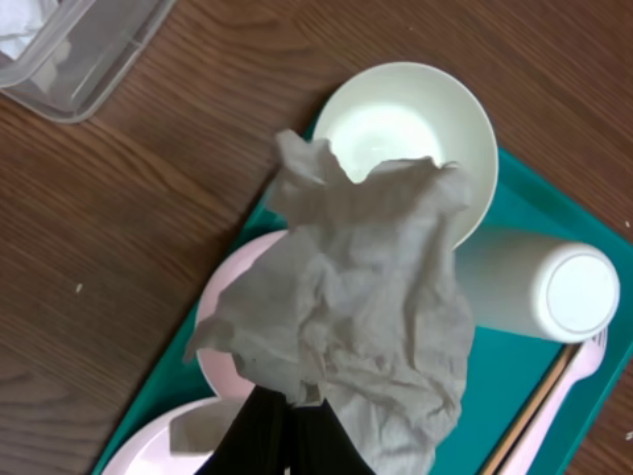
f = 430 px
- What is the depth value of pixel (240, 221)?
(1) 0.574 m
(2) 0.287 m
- (2) 0.287 m
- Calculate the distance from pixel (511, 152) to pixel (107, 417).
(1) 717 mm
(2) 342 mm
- (2) 342 mm
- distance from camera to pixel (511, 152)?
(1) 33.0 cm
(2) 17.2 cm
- (1) 33.0 cm
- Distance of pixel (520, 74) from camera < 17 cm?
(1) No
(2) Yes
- (1) No
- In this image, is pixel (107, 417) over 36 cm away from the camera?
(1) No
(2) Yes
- (1) No
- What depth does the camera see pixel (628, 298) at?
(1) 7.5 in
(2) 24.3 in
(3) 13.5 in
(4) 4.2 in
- (3) 13.5 in
